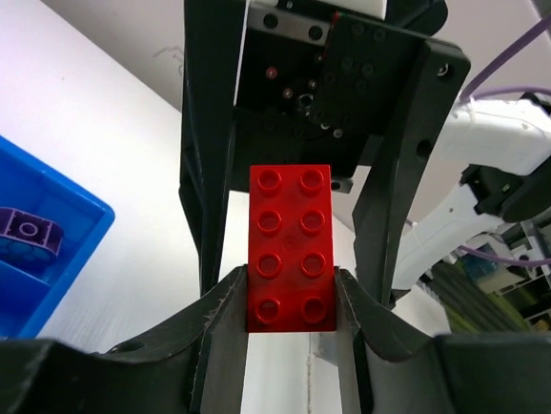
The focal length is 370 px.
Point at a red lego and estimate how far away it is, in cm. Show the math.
Position in the image: (291, 274)
Edge pixels: (291, 165), (291, 331)
Apparent size = 331 - 165 = 166 px
Actual size: about 6.3 cm
Distance = focal length * actual size / apparent size = 370 * 6.3 / 166 = 14.0 cm
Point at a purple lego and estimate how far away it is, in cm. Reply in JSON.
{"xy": [30, 238], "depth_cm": 33.8}
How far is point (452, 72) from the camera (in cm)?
16.2
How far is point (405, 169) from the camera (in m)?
0.171
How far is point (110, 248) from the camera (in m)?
0.438
